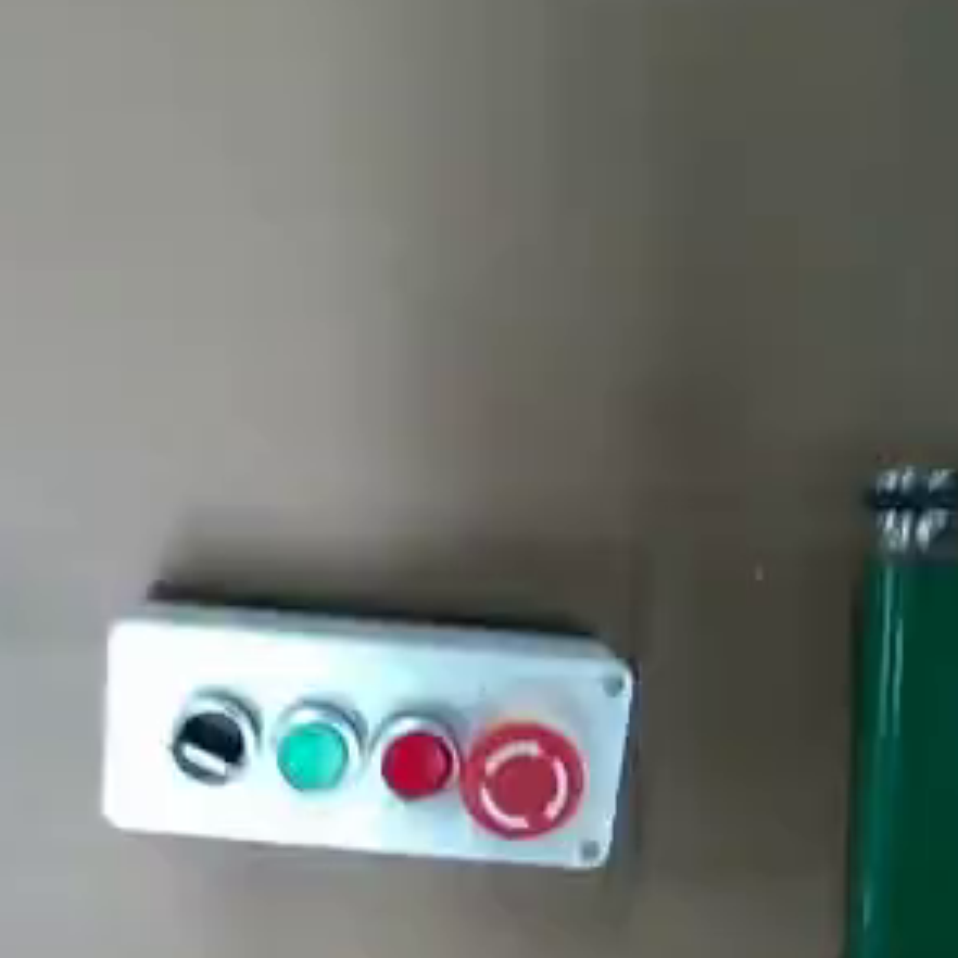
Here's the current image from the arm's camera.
Which direction, right or left, gets the green button at [311, 747] over to the red button at [519, 786]?
Answer:
Right.
With an aperture of 9 cm, is the gripper too narrow for the red button at [519, 786]? (Y/N)
Answer:
N.
